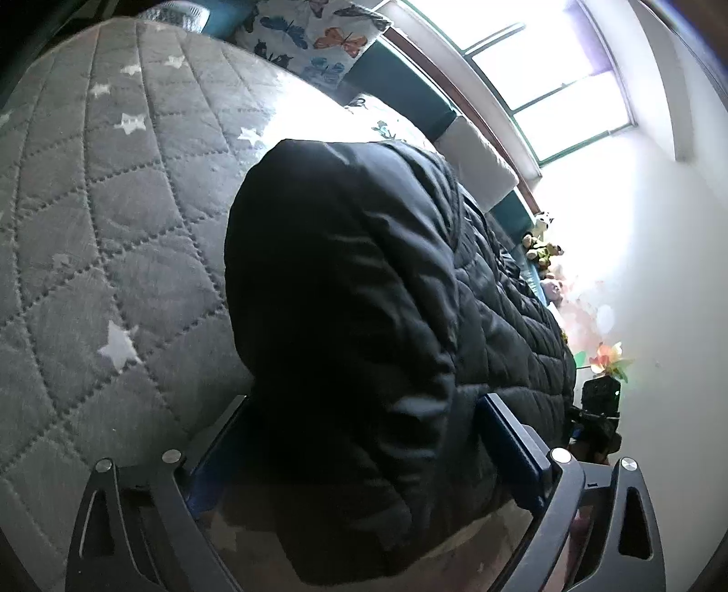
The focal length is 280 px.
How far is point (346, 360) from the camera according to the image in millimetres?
81

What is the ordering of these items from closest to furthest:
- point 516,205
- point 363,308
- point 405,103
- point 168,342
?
point 363,308 < point 168,342 < point 405,103 < point 516,205

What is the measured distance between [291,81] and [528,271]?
2.202 metres

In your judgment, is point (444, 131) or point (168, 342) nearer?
point (168, 342)

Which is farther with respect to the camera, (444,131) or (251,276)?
(444,131)

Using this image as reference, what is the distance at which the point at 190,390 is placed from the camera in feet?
0.395

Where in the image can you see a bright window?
(545, 82)

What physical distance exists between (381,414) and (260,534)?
10.9cm

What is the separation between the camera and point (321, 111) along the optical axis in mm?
294

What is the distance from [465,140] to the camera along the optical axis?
1.377 metres

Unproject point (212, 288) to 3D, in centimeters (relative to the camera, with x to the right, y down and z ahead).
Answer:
(-8.9, -1.5, 14.6)

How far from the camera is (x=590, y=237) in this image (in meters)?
1.743

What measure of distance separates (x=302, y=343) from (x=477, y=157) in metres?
1.838

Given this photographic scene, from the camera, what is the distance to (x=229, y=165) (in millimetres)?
176

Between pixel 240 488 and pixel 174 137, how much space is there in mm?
240

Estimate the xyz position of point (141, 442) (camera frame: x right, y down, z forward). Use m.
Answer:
(-0.107, 0.062, 0.091)

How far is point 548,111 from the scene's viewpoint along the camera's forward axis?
1716mm

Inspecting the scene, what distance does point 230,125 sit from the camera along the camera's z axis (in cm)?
18.5
